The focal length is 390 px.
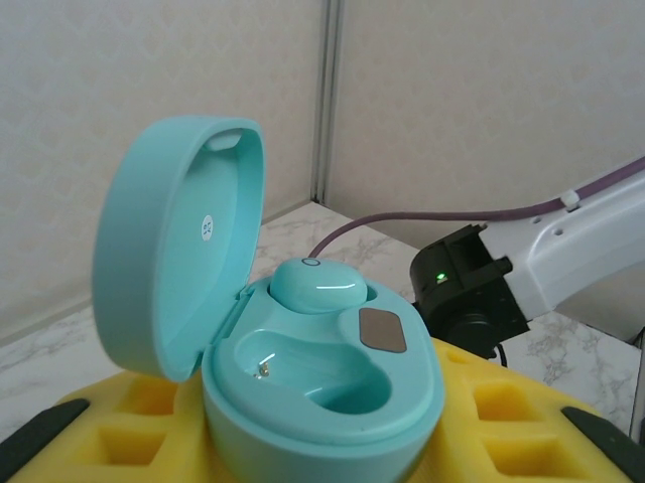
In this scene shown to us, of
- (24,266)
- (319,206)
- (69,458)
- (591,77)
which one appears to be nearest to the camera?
(69,458)

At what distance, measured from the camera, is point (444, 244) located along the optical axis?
11.82 inches

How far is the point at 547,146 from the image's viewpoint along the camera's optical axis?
66.8 cm

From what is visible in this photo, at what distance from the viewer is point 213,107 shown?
2.274ft

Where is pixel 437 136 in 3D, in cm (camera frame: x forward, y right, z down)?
(78.8, 23.6, -21.0)

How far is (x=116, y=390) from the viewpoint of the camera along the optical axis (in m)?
0.064

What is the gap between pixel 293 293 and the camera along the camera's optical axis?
0.079 metres

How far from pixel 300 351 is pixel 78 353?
594 mm

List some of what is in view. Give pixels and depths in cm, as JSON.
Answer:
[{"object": "case", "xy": [303, 377], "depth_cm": 6.5}]

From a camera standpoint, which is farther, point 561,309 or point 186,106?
point 561,309

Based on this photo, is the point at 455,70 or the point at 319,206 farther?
the point at 319,206

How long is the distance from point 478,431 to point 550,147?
74.1cm

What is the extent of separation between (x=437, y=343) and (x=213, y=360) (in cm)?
4.4

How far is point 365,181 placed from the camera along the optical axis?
0.945m

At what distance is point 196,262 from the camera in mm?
77

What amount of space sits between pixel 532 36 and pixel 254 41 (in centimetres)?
46.8

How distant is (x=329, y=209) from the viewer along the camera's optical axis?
0.961 m

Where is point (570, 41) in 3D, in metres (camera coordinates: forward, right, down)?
(0.594, 0.383, -0.304)
